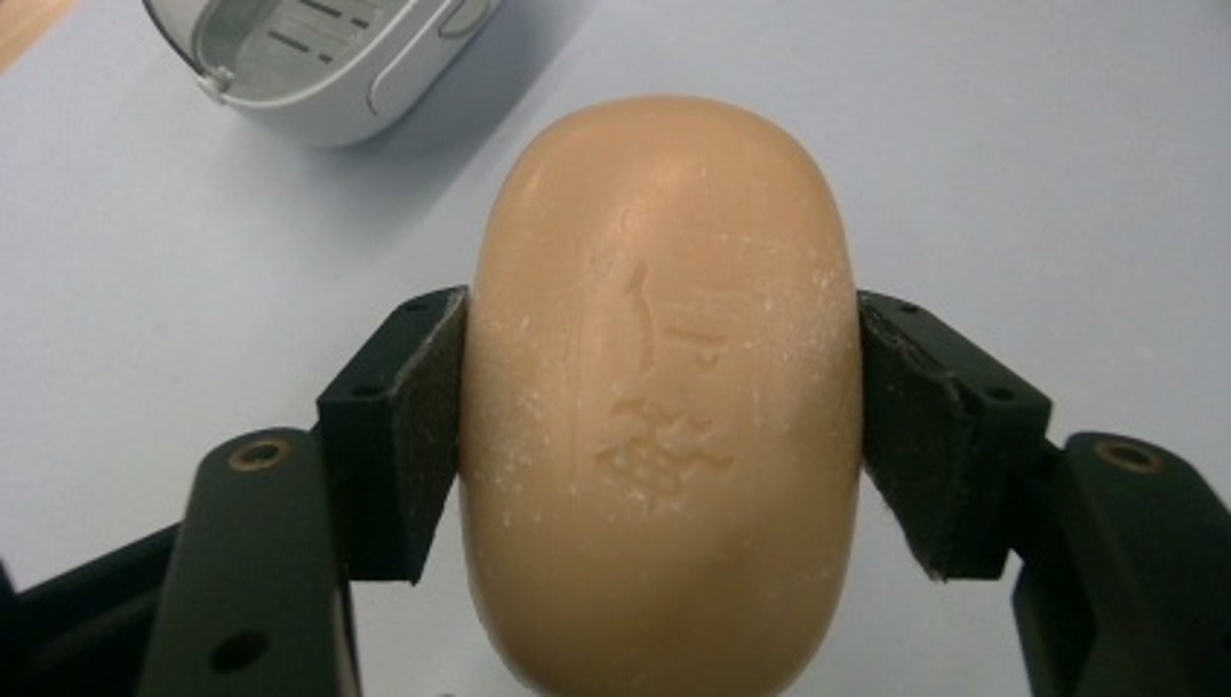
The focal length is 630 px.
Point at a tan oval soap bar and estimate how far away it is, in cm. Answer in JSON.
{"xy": [660, 384], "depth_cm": 8.0}
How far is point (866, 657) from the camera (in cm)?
18.0
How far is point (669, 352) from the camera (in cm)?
8.1
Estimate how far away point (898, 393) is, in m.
0.086
